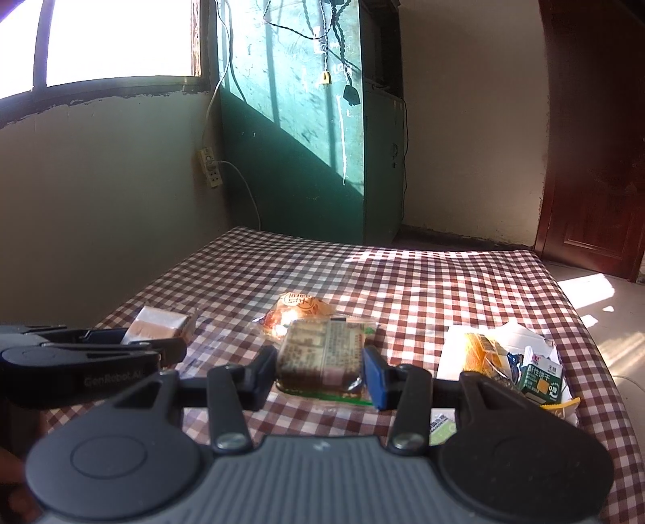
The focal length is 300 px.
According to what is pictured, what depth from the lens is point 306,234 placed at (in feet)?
3.658

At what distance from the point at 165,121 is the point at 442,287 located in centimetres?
97.2

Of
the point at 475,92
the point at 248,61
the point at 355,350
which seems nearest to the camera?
the point at 355,350

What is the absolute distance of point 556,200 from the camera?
1.286 metres

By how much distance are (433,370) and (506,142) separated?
1.526m

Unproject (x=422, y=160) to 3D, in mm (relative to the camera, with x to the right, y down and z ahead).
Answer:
(553, -676, 1505)

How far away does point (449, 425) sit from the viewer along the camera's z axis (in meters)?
0.253

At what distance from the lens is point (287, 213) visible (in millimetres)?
1102

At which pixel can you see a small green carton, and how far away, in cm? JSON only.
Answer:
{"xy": [542, 377], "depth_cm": 26.4}

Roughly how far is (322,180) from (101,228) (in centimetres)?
72.7

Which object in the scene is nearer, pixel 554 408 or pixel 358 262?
pixel 554 408

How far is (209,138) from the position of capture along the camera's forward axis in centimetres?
100.0

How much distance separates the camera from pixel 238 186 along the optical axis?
1126 millimetres

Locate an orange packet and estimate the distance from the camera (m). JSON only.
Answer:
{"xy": [481, 352], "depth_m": 0.312}

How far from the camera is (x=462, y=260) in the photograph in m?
0.648

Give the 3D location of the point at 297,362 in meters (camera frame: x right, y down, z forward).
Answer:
(-0.011, 0.035, 0.129)

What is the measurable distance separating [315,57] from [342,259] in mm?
676

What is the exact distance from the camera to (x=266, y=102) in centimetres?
90.8

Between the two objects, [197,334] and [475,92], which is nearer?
[197,334]

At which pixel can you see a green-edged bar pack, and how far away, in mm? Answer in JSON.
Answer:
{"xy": [322, 358], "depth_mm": 130}
